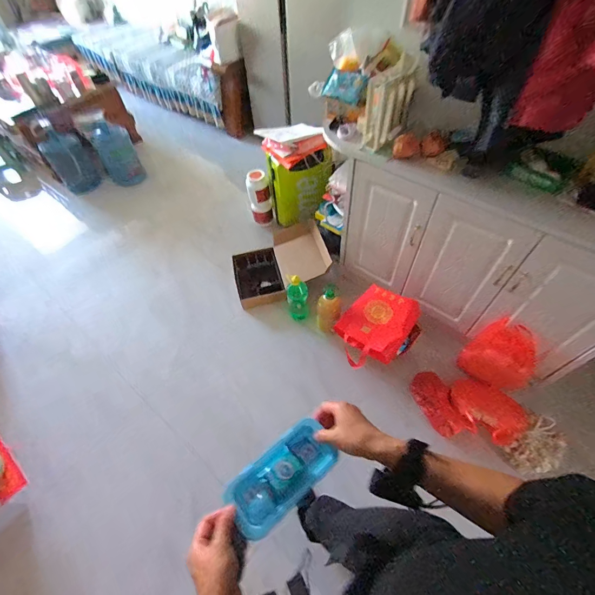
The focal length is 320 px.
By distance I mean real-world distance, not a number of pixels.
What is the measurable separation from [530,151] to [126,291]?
78.78 inches

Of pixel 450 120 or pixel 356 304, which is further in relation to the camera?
pixel 356 304

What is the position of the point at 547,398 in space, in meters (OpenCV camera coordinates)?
(1.099, 0.445, 1.411)

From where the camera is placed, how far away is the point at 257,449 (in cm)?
150.0

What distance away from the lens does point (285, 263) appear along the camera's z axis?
1917 mm

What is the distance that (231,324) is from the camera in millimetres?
1750

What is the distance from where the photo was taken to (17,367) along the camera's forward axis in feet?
5.30

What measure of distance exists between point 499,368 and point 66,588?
1.85 metres

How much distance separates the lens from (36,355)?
1.66 m

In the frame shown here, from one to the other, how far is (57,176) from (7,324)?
1.11 m

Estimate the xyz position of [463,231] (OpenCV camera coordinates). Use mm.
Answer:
(613, -243, 1189)

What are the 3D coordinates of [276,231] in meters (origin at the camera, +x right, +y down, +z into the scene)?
(-0.125, -0.399, 1.933)

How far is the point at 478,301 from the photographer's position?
1.36 m

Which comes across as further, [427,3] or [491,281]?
[491,281]

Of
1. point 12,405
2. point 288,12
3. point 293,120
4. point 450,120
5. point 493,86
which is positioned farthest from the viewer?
point 293,120

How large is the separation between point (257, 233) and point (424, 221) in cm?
103.1

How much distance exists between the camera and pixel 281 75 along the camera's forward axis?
7.439 ft

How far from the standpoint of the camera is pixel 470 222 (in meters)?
1.14

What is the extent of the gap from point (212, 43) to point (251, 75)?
0.35 m

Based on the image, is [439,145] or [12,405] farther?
[12,405]

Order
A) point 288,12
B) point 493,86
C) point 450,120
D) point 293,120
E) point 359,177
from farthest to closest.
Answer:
point 293,120 > point 288,12 > point 359,177 > point 450,120 > point 493,86

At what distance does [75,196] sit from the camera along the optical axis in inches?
90.97

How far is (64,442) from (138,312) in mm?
700
